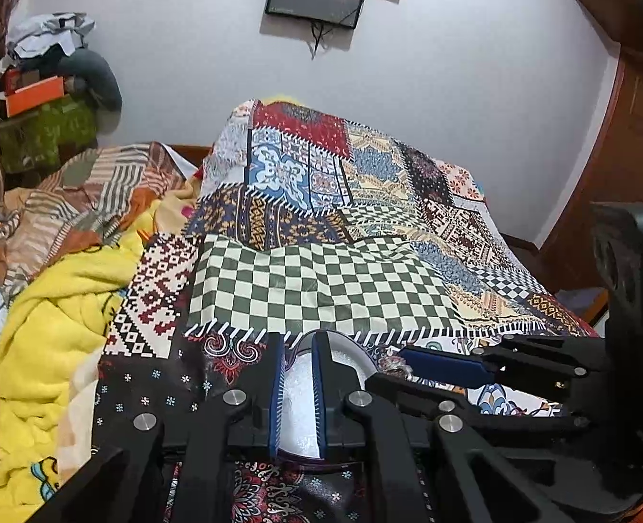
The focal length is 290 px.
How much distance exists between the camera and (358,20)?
1.00m

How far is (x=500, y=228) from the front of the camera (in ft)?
6.19

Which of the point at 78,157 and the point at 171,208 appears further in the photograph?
the point at 78,157

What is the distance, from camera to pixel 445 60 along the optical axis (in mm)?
1128

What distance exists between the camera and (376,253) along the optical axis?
13.99 inches

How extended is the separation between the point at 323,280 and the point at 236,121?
0.49m

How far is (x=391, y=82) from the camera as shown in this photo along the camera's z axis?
1219mm

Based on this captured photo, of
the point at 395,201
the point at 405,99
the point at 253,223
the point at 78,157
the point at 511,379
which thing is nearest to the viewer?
the point at 511,379

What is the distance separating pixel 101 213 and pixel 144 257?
47.1cm

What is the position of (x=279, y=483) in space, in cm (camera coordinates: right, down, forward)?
(-2.4, 13.8, 14.3)

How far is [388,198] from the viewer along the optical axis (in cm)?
58.8

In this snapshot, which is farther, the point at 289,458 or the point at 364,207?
the point at 364,207

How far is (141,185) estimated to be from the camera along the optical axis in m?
0.69

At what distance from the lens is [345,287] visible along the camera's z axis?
0.28 meters

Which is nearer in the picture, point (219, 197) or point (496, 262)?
point (219, 197)

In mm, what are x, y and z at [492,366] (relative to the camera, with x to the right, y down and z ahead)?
(92, 54, 129)

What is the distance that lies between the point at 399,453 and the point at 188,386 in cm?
16.5

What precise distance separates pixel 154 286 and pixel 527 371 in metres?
0.29

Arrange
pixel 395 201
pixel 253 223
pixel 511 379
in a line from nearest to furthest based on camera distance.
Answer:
pixel 511 379, pixel 253 223, pixel 395 201

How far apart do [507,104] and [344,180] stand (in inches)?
56.95

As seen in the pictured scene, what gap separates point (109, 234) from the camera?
0.53m

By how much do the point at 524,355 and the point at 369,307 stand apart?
152 millimetres

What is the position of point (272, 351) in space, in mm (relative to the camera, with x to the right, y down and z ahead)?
(-18, 33, 103)
